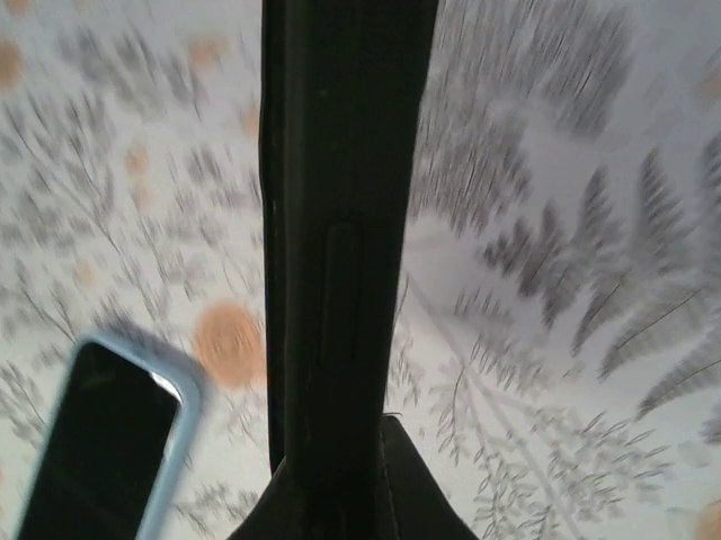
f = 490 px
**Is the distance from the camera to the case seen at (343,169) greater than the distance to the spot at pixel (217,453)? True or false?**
false

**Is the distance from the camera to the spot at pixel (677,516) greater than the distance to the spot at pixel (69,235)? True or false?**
false

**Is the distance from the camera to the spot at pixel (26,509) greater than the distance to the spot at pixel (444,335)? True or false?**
true

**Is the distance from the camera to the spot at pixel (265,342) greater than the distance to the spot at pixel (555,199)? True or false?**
true

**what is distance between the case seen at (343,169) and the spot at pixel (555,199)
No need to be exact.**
16 centimeters

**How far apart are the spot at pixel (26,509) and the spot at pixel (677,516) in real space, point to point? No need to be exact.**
30 centimeters

